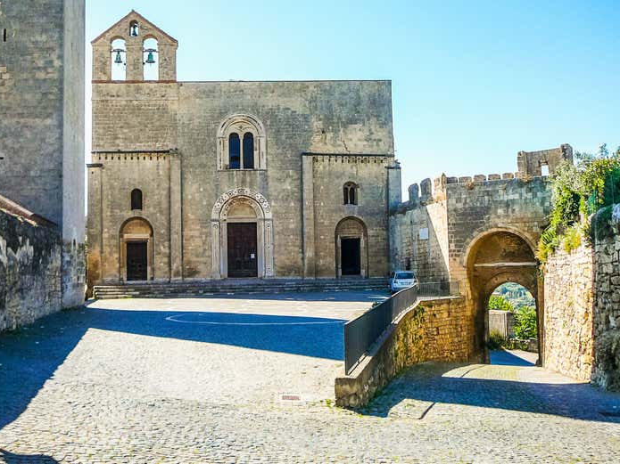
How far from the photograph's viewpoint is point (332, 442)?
6.65 m

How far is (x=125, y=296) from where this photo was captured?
2664cm

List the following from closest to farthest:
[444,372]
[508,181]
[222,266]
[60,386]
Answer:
[60,386]
[444,372]
[508,181]
[222,266]

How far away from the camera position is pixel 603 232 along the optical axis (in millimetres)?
8143

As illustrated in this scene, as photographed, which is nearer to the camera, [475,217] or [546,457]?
[546,457]

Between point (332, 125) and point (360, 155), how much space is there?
2.10 metres

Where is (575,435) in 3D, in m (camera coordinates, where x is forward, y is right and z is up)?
(6.12, 2.59, -1.99)

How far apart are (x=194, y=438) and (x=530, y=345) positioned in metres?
30.2

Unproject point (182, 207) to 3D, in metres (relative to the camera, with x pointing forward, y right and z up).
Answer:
(29.77, -6.13, 1.20)

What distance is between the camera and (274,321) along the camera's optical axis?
16.2 m

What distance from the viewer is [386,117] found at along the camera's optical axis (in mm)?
31682

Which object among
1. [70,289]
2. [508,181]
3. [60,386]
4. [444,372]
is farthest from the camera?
[508,181]

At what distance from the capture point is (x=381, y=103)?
31.8 meters

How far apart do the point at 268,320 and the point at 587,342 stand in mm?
7670

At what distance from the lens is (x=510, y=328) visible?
34016mm

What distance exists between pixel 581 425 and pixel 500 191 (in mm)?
18775

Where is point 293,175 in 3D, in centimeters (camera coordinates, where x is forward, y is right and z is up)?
(3066, -79, 277)

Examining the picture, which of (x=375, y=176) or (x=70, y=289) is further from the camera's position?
(x=375, y=176)

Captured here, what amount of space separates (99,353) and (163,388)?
298cm

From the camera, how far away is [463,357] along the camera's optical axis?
69.9 feet

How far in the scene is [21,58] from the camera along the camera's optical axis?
59.5 feet

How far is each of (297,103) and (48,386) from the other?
974 inches
